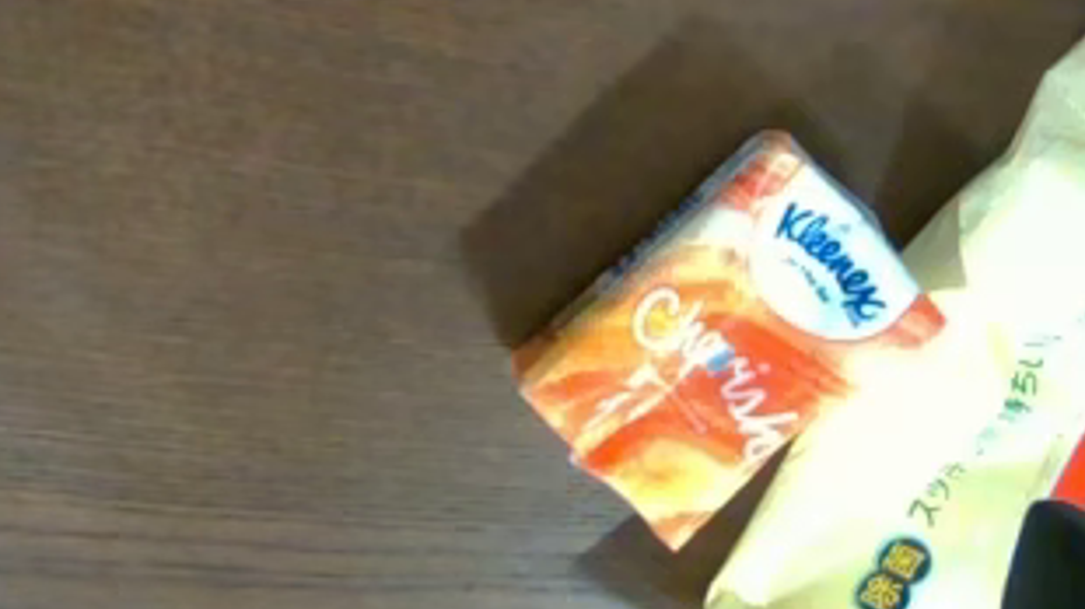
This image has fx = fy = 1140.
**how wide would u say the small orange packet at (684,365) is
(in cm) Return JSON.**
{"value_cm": 5.0}

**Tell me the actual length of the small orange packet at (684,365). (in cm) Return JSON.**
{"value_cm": 7.7}

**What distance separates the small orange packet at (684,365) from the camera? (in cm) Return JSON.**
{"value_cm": 22.7}

